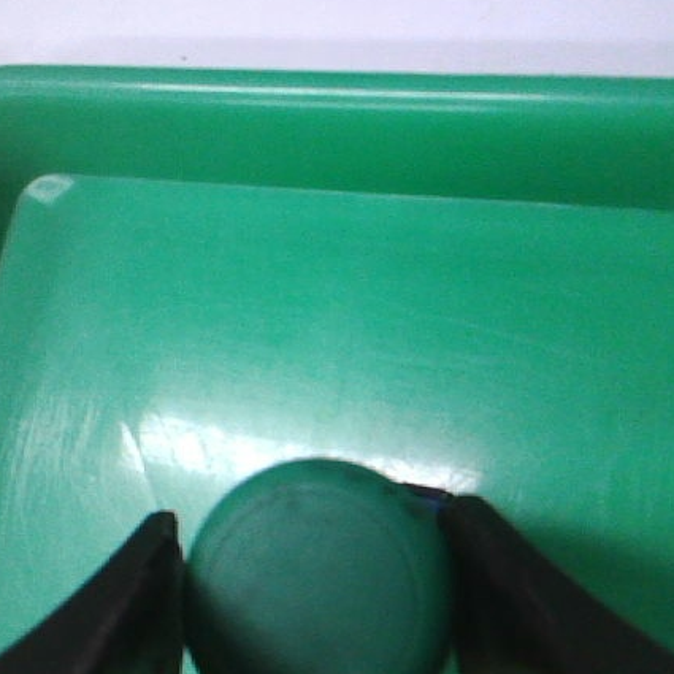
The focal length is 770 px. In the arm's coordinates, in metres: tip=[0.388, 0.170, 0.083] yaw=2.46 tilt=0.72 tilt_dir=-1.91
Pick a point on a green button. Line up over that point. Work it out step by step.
Green button: pixel (317, 600)
Where the gripper would land: (323, 563)
Error right in the image ≈ 0.004 m
Error up in the image ≈ -0.005 m
Image right, in the arm's axes = (cos(yaw), sin(yaw)) = (cos(2.46), sin(2.46)) = (-0.777, 0.630)
Image up, in the arm's axes = (-sin(yaw), cos(yaw)) = (-0.630, -0.777)
Move = error right * image right + error up * image up = 0.004 * (-0.777, 0.630) + (-0.005) * (-0.630, -0.777) = (0.000, 0.006) m
Goal = tip + move = (0.388, 0.170) + (0.000, 0.006) = (0.388, 0.176) m
Distance to move = sqrt(0.000^2 + 0.006^2) = 0.006 m
Lined up to begin with (within 0.02 m)? 0.006 < 0.02, so yes
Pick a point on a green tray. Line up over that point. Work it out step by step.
Green tray: pixel (582, 344)
Where the gripper would land: (323, 563)
Error right in the image ≈ 0.045 m
Error up in the image ≈ 0.048 m
Image right, in the arm's axes = (cos(yaw), sin(yaw)) = (cos(2.46), sin(2.46)) = (-0.777, 0.630)
Image up, in the arm's axes = (-sin(yaw), cos(yaw)) = (-0.630, -0.777)
Move = error right * image right + error up * image up = 0.045 * (-0.777, 0.630) + 0.048 * (-0.630, -0.777) = (-0.065, -0.009) m
Goal = tip + move = (0.388, 0.170) + (-0.065, -0.009) = (0.323, 0.161) m
Distance to move = sqrt((-0.065)^2 + (-0.009)^2) = 0.066 m
Lined up to begin with (within 0.02 m)? 0.066 >= 0.02, so no
